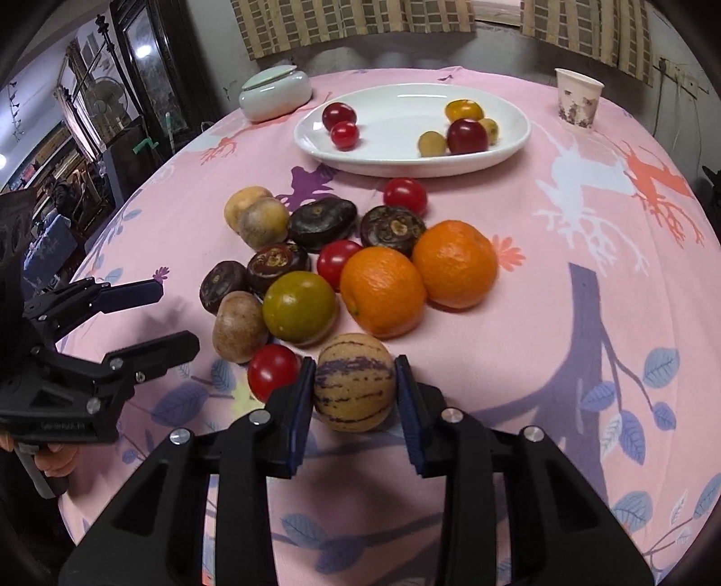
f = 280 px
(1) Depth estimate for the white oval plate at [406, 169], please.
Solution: 187 millimeters.
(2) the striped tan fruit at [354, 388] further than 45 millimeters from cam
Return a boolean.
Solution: True
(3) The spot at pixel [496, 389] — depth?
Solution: 120 millimeters.
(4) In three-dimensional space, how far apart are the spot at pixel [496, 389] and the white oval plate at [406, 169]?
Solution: 158 millimeters.
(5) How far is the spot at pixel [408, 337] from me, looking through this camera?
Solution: 146 millimeters.
